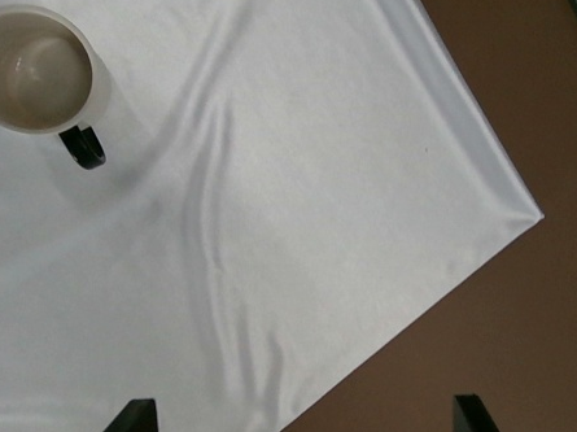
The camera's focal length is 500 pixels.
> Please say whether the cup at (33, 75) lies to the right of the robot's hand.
No.
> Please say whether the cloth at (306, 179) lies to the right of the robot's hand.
No.
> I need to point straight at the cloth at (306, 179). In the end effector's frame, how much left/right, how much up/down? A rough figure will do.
2 centimeters left and 6 centimeters up.
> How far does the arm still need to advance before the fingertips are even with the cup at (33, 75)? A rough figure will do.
30 centimeters.
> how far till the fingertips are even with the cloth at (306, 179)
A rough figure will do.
37 centimeters.
